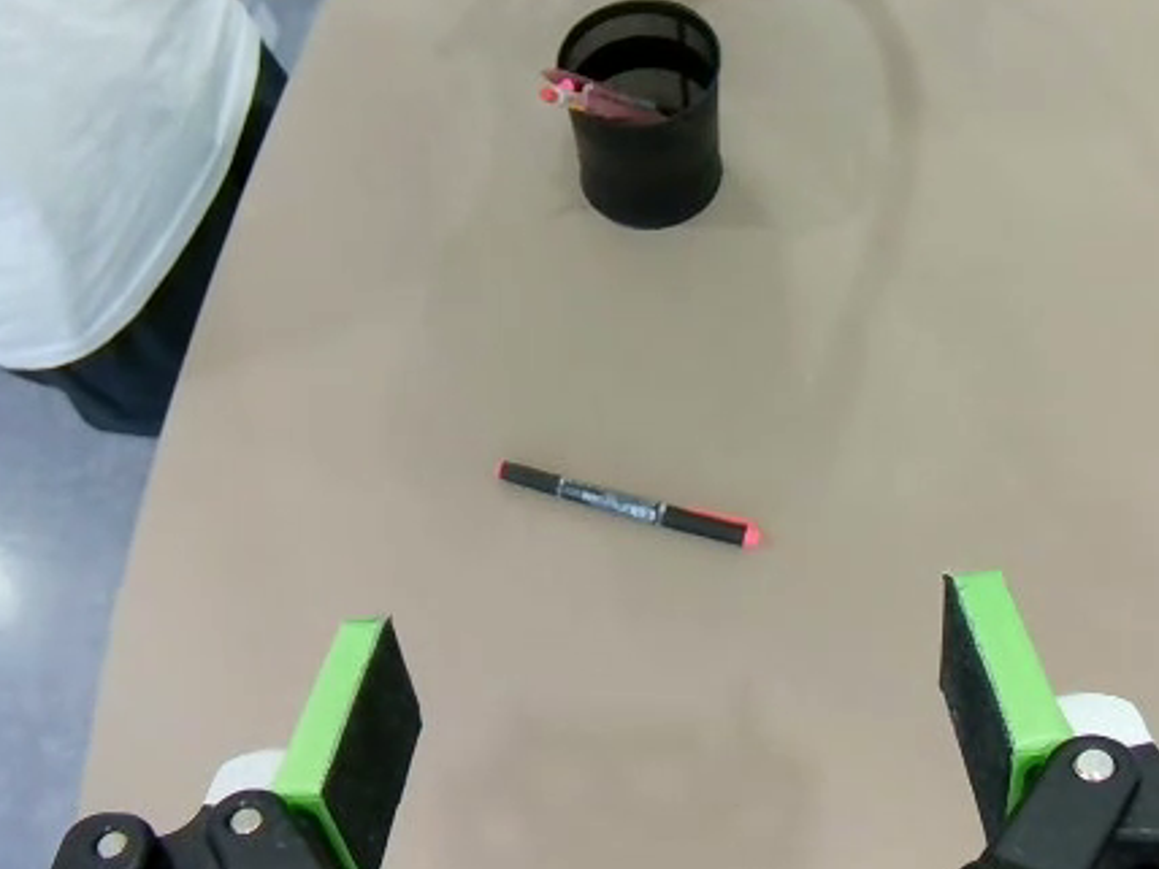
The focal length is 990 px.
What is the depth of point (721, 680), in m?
0.452
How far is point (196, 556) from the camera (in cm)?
48.9
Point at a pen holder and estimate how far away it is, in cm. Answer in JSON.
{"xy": [651, 50], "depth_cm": 51.1}
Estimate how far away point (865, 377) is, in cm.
50.8
